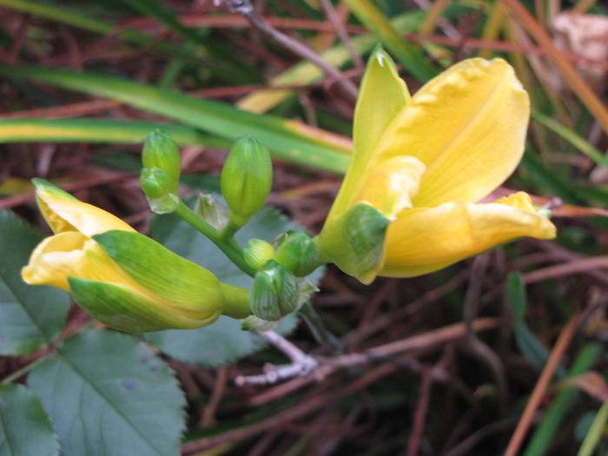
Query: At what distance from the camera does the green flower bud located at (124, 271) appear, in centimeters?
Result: 18.9 centimeters
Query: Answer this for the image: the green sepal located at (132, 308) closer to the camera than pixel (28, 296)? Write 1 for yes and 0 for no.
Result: 1
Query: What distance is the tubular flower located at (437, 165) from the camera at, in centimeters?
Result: 21.4 centimeters
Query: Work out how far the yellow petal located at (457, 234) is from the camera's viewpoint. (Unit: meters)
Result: 0.194 meters
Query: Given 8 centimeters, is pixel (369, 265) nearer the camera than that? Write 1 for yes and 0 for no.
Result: 0
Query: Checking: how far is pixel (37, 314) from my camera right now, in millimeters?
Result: 263 millimeters
